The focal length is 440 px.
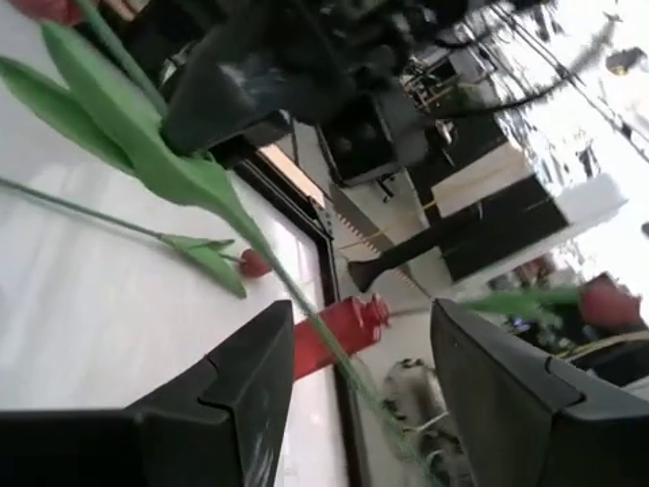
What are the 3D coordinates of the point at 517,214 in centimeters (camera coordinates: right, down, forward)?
(245.1, -36.9, 556.1)

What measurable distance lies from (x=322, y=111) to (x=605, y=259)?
535.3 centimetres

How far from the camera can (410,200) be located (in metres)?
6.172

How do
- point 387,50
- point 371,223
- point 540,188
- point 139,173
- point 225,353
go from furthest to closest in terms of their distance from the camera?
point 540,188, point 371,223, point 387,50, point 139,173, point 225,353

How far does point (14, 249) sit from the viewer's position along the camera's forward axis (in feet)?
0.916

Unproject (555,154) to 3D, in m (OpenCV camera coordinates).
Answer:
(2.666, -1.023, 5.048)

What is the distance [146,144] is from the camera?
15.5 cm

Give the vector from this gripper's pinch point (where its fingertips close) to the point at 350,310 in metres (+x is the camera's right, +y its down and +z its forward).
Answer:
(0.015, 0.044, 0.301)

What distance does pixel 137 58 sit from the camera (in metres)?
0.478

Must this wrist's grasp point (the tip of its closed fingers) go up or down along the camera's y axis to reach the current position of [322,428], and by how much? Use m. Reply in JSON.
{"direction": "down", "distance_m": 0.180}

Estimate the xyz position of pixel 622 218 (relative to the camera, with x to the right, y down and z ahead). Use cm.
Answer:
(311.5, -26.1, 454.7)

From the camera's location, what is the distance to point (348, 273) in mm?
3260

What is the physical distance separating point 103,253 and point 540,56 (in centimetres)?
541.3

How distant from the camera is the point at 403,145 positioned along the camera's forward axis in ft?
0.782

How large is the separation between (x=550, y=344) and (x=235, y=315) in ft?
9.354

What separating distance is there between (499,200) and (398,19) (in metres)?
5.960

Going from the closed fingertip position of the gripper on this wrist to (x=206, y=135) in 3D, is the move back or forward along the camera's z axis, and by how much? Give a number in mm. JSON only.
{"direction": "forward", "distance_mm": 59}

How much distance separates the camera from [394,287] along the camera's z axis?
3875 mm

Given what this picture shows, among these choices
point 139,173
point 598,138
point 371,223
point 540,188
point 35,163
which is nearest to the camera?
point 139,173

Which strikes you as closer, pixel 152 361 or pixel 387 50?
pixel 387 50

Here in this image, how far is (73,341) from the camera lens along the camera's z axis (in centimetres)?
28.3

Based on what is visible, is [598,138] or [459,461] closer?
[459,461]

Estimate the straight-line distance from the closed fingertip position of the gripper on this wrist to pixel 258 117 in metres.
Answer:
0.106

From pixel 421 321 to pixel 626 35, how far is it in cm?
311.9

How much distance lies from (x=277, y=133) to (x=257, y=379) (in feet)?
0.573

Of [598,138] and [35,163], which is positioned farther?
[598,138]

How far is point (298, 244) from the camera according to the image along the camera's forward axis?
651 mm
